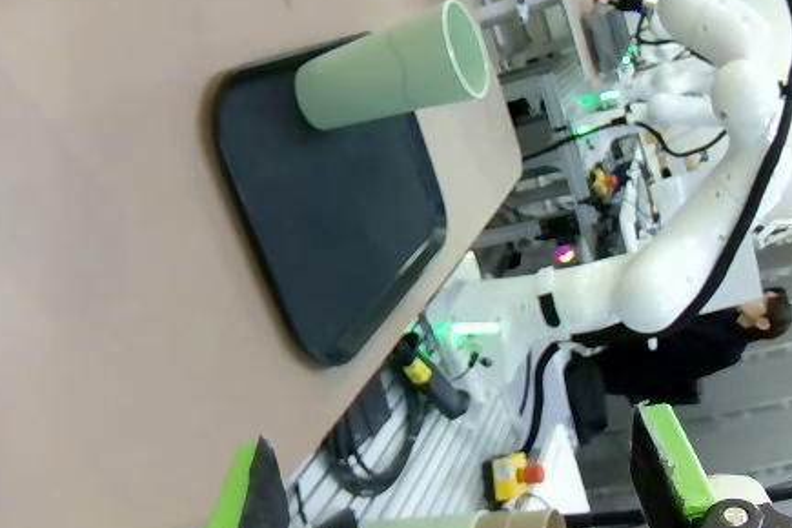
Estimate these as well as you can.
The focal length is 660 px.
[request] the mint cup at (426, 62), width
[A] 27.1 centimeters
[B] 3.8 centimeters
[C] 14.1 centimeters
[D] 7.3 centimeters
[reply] D
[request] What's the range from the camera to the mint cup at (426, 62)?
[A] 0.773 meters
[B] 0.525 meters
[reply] B
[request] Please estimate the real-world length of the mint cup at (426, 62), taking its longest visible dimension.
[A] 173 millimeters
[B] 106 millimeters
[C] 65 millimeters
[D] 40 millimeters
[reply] A
